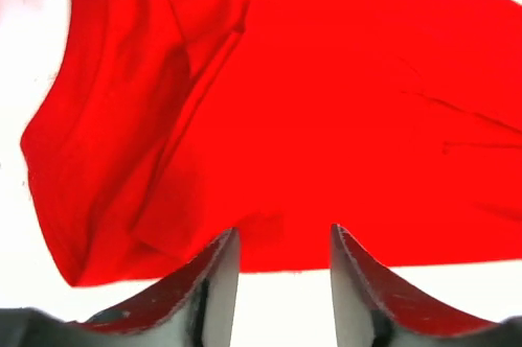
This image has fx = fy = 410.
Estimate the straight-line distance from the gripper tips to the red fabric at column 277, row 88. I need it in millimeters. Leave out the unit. 131
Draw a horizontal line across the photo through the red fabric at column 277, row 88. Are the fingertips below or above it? below
